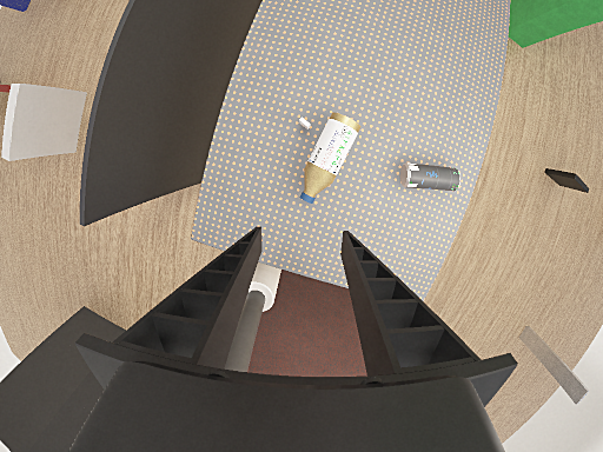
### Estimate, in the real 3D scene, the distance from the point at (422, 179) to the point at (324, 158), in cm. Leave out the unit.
21.0

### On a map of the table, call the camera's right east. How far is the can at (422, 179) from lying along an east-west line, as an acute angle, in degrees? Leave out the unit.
1

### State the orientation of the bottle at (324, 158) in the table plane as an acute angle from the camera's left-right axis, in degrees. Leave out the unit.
64

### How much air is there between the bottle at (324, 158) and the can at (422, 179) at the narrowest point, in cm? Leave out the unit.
12.0

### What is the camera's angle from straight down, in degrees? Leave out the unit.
16

